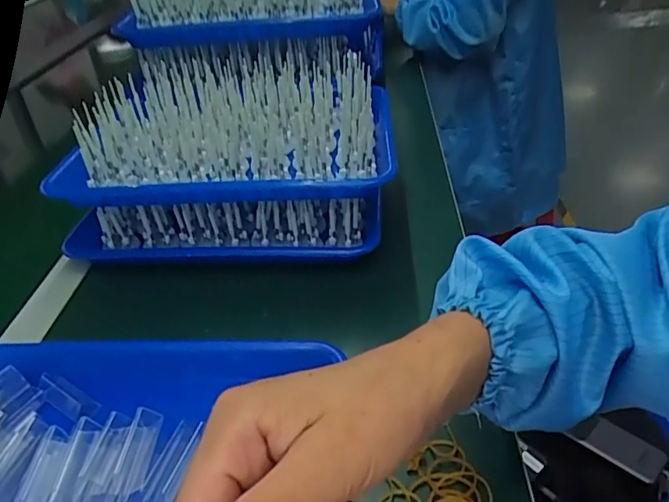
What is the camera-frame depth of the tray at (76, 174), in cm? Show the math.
Opposite edges: (41, 192), (391, 117)
Actual size parallel to the image plane ≈ 39.5 cm
Size in the image = √((391 - 41)² + (192 - 117)²) = 358 px
Focal length ≈ 540 px
Depth = focal length × actual size / size in the image = 540 × 39.5 / 358 = 59.6 cm
